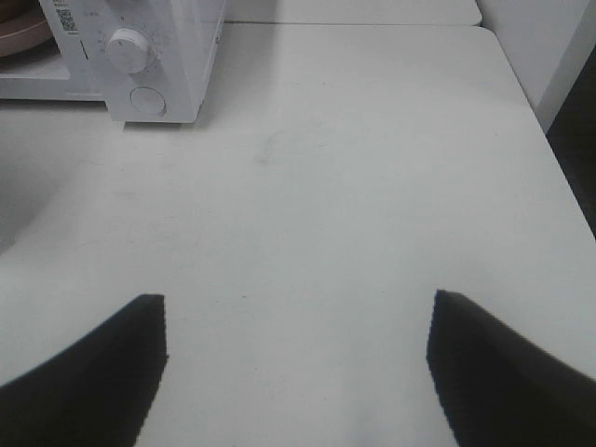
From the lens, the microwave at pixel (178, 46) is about 44 cm away.
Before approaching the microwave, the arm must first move 11 cm left and 6 cm up.
